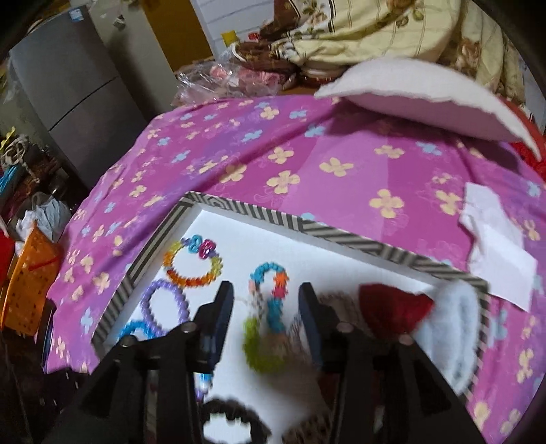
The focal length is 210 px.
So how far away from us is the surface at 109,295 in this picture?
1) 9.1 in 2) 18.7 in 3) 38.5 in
1
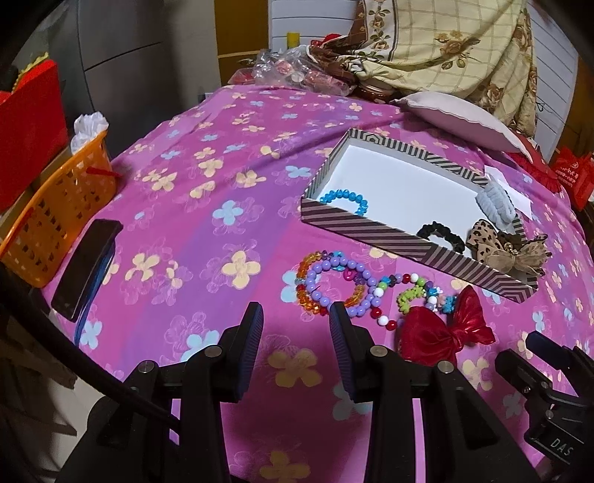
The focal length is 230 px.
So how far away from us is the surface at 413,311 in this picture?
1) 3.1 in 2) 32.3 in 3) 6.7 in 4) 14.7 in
3
